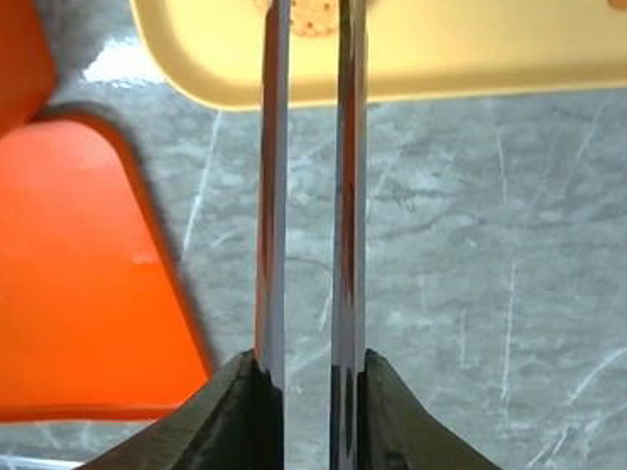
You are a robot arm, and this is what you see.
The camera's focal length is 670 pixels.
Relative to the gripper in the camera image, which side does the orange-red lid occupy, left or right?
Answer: left
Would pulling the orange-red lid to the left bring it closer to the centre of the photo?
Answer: no
